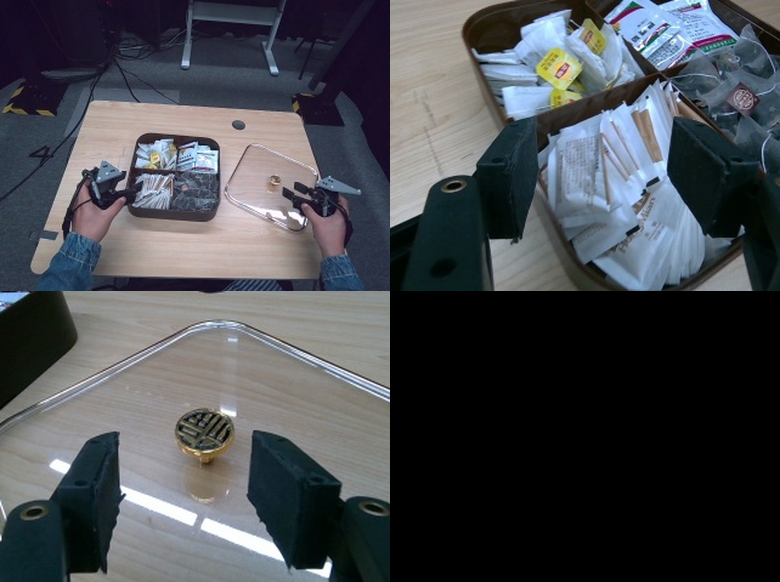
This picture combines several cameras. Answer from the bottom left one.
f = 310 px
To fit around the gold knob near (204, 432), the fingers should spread 3.2 cm.
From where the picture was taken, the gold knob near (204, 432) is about 16.8 cm away.
